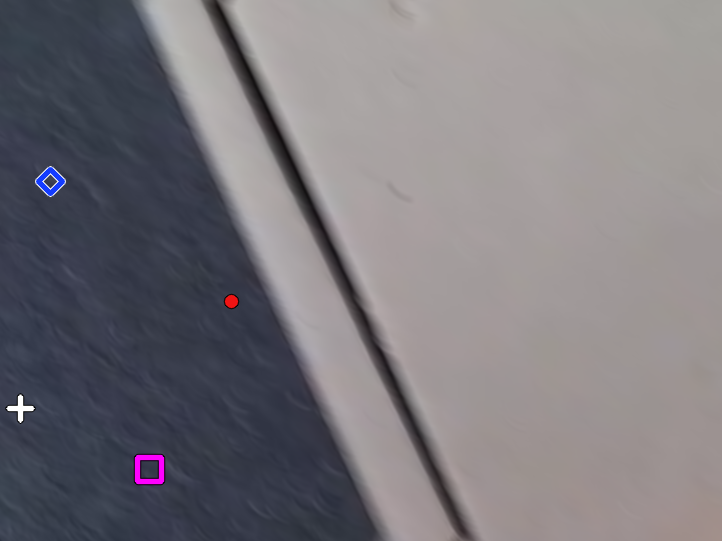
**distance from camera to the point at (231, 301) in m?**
0.193 m

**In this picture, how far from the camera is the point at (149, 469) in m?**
0.189 m

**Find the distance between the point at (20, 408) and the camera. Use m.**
0.188 m

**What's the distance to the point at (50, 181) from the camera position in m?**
0.192 m

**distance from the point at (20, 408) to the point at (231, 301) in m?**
0.045 m

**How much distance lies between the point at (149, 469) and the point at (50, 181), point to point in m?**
0.058 m

